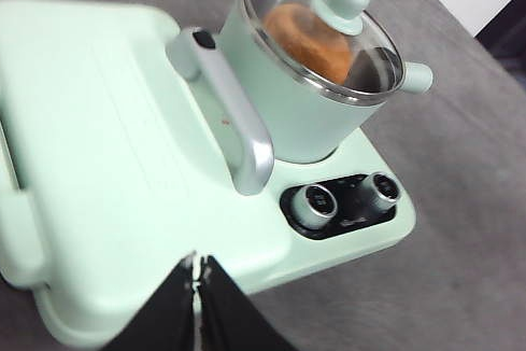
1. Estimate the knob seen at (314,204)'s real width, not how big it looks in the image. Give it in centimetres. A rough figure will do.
3 centimetres
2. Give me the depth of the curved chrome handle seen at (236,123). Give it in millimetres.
340 millimetres
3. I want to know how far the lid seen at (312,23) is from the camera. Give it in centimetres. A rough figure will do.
43 centimetres
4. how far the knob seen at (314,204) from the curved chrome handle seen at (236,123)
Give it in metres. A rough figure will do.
0.10 metres
